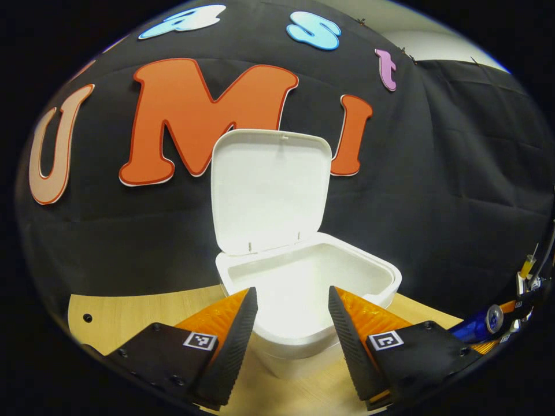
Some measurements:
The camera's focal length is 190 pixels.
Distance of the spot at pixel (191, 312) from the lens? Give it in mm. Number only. 398
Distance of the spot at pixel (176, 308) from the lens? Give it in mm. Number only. 398
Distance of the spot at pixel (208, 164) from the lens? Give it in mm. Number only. 367
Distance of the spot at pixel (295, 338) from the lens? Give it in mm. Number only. 118
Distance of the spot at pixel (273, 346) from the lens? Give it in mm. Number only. 119
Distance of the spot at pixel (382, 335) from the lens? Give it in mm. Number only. 56
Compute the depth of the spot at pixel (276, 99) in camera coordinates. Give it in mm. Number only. 364
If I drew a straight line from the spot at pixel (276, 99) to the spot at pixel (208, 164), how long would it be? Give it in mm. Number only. 231
